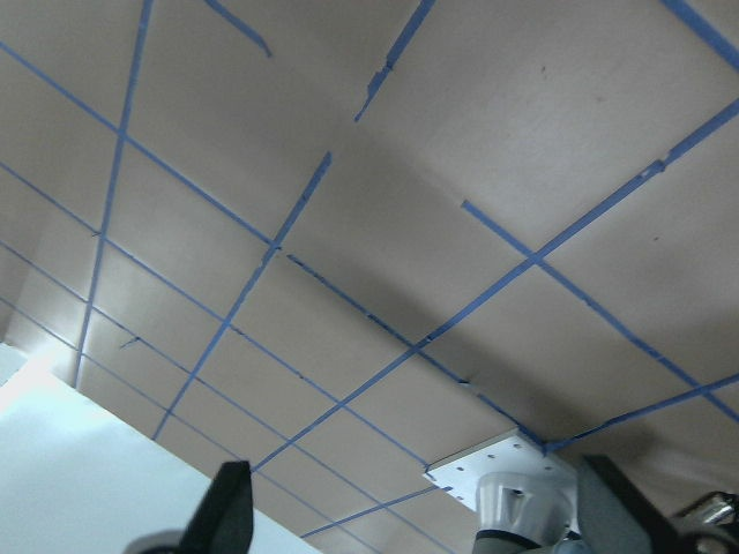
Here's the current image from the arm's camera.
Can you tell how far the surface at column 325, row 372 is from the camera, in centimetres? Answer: Roughly 87.4 centimetres
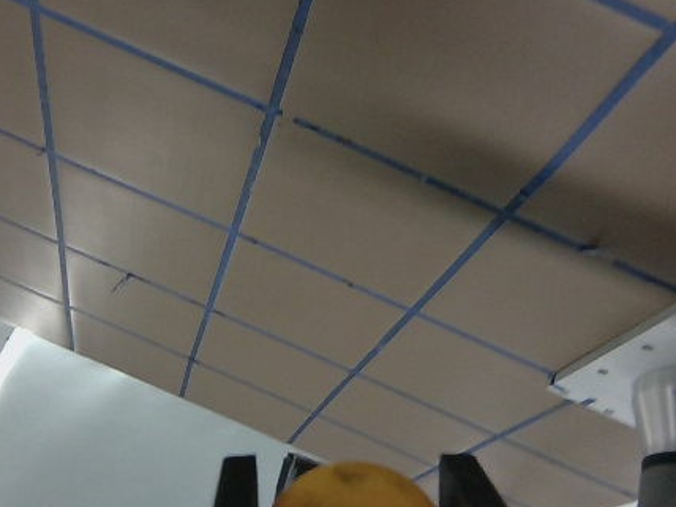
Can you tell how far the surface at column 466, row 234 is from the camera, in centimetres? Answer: Roughly 74.3 centimetres
